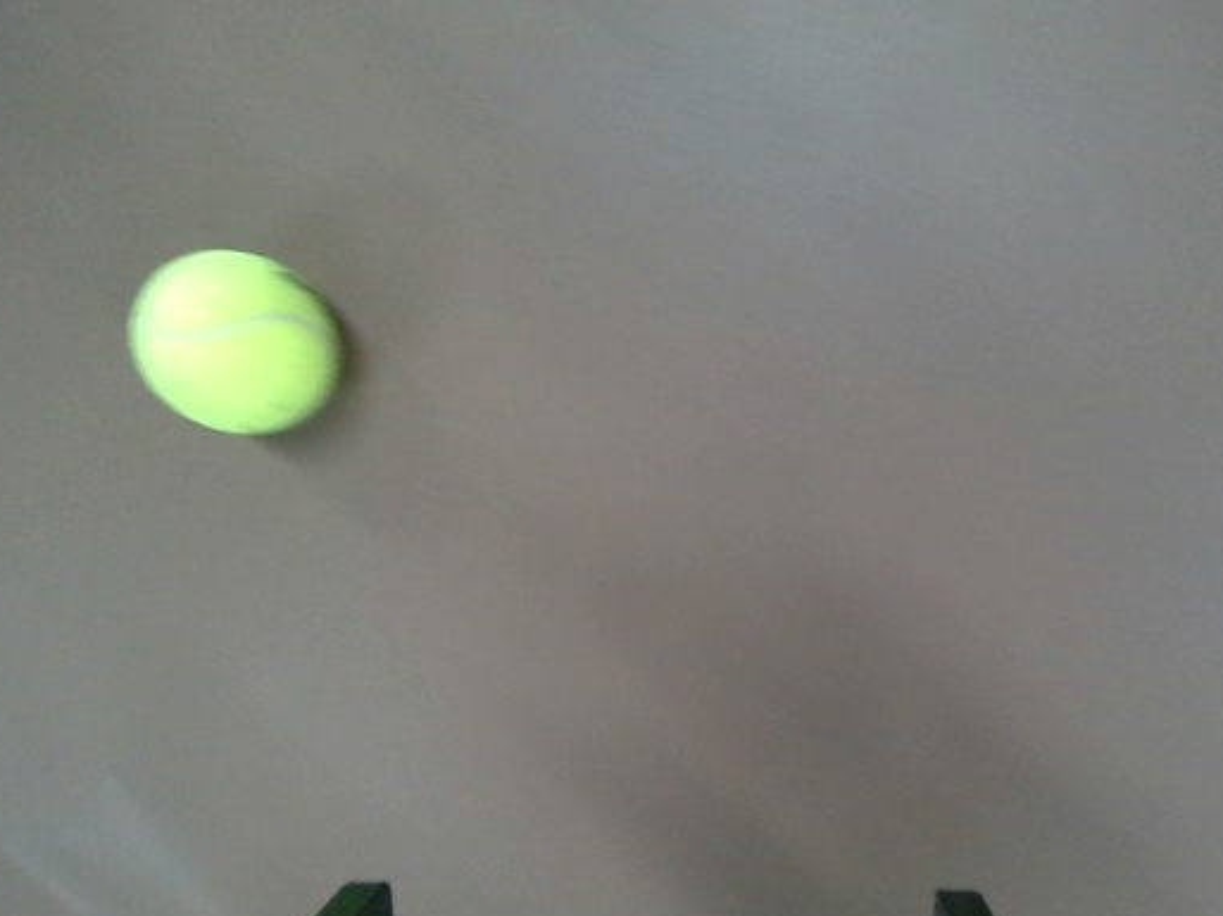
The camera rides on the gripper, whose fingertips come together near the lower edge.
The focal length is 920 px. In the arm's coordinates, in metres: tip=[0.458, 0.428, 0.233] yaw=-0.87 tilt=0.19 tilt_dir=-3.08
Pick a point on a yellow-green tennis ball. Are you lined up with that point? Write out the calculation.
Yellow-green tennis ball: at (231, 339)
Where the gripper would land: (765, 561)
Error right in the image ≈ -0.191 m
Error up in the image ≈ 0.097 m
Image right, in the arm's axes = (cos(yaw), sin(yaw)) = (cos(-0.87), sin(-0.87)) = (0.645, -0.764)
Image up, in the arm's axes = (-sin(yaw), cos(yaw)) = (0.764, 0.645)
Move = error right · image right + error up · image up = -0.191 · (0.645, -0.764) + 0.097 · (0.764, 0.645) = (-0.049, 0.208) m
Goal = tip + move = (0.458, 0.428) + (-0.049, 0.208) = (0.409, 0.636) m
Distance to move = √((-0.049)² + 0.208²) = 0.214 m
Lined up (within 0.02 m)? 0.214 ≥ 0.02, so no
